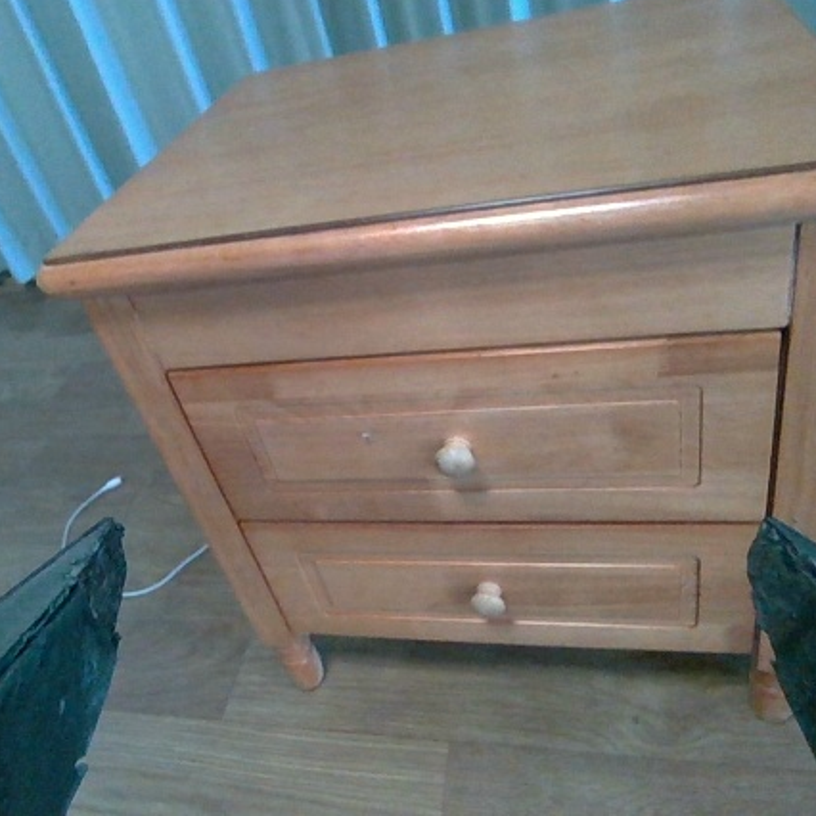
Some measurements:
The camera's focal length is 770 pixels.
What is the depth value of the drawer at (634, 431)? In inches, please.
18 in
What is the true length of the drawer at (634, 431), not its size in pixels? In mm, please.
368 mm
